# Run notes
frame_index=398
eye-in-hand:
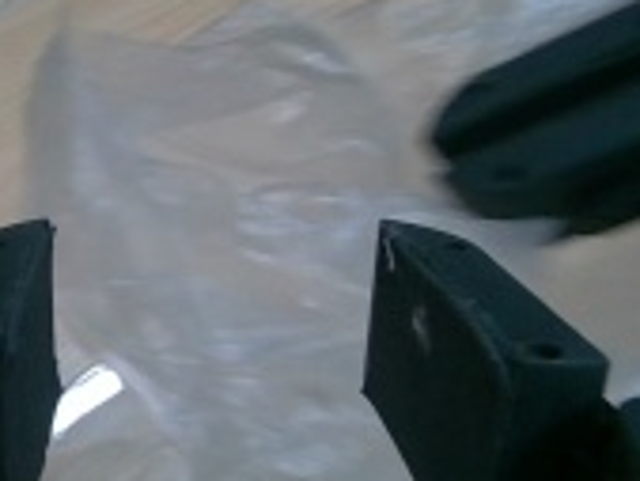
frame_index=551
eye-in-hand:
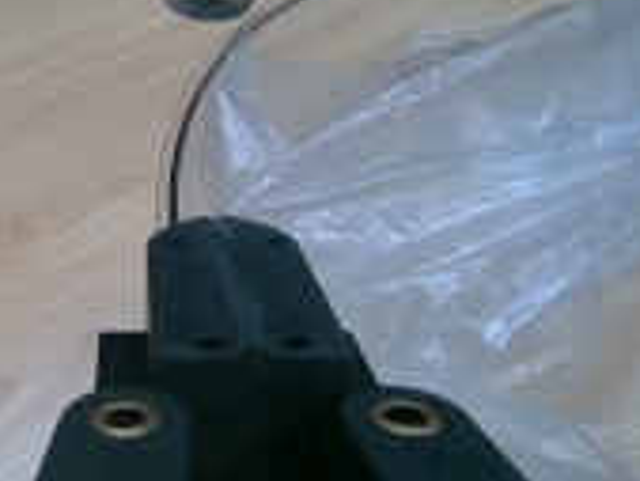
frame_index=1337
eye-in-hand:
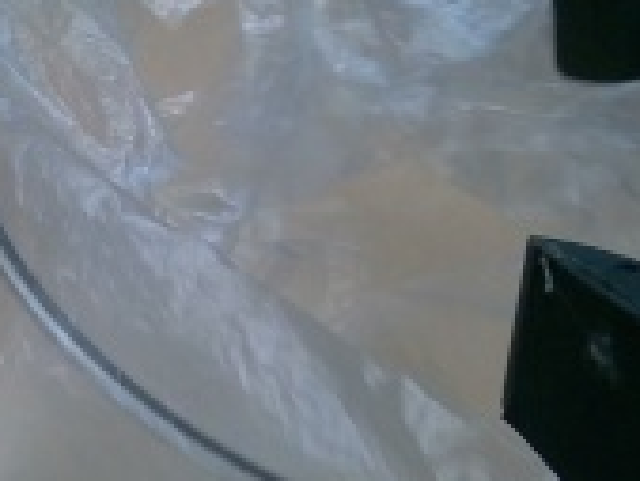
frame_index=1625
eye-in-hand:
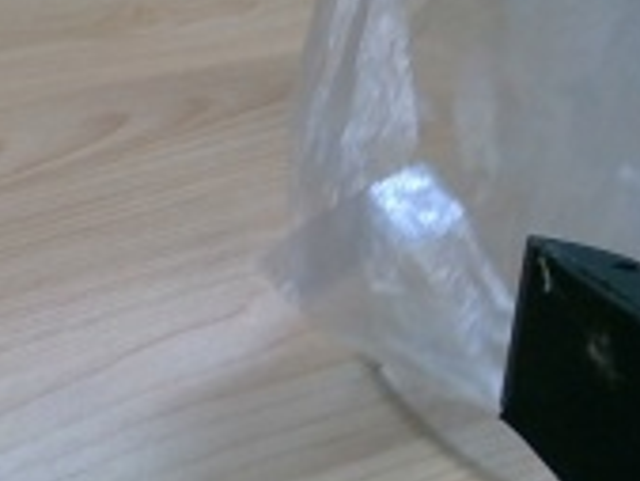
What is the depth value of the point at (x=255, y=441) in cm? 23.3cm
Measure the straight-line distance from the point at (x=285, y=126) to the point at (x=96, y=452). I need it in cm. 16.2cm
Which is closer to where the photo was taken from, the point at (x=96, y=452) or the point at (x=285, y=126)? The point at (x=96, y=452)
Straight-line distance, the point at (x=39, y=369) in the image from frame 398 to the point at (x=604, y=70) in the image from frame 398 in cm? 9.8cm
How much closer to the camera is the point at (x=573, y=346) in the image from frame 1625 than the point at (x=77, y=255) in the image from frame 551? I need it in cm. 22.1cm
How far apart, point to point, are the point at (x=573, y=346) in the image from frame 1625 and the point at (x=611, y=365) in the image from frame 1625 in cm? 0.6cm
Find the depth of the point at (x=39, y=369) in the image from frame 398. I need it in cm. 8.8cm
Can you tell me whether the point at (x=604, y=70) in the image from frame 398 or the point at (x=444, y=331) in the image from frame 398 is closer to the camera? The point at (x=444, y=331) in the image from frame 398
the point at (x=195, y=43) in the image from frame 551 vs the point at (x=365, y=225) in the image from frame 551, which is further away The point at (x=195, y=43) in the image from frame 551
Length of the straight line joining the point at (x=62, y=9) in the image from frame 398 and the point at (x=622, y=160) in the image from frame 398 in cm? 29.6cm
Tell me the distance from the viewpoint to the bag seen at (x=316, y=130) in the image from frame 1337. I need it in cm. 19.9cm
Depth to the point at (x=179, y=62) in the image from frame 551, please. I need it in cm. 40.5cm
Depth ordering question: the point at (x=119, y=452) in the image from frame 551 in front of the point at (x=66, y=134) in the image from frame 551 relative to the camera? Yes
